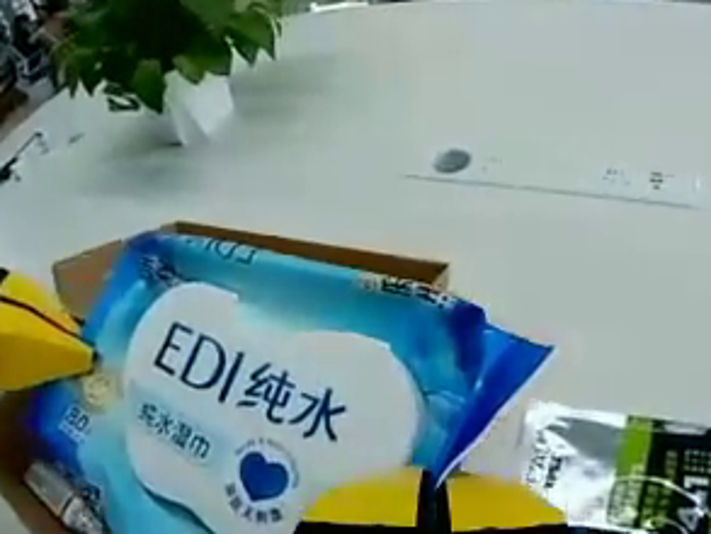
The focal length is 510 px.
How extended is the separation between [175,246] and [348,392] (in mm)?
95

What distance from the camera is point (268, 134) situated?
0.710m

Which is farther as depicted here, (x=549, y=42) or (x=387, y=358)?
(x=549, y=42)

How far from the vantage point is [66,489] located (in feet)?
1.104

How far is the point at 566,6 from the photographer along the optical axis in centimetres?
79.3

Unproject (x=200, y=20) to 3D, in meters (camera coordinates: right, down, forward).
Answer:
(-0.215, -0.318, 0.597)

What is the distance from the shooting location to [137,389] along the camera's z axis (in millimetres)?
166

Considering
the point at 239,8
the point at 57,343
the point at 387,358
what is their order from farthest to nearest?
the point at 239,8, the point at 57,343, the point at 387,358

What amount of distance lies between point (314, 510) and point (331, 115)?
66.0 cm

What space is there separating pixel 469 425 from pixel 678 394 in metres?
0.242

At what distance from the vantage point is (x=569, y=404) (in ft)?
0.993

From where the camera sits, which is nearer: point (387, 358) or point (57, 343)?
point (387, 358)

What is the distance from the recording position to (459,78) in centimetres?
67.0

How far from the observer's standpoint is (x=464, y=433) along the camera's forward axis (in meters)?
0.120

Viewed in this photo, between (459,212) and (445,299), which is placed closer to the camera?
(445,299)

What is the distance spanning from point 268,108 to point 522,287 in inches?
21.95

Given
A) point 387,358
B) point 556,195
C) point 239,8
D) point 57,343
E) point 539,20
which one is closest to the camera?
point 387,358

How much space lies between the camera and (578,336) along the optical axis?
335 mm

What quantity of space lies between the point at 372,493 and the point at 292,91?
794 millimetres

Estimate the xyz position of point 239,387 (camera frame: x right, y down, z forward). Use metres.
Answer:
(-0.036, 0.036, 0.150)

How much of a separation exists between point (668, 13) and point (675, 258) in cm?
61.6

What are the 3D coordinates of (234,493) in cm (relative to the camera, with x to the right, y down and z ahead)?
(-3.7, 6.5, 13.6)

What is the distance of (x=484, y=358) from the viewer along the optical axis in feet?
0.417
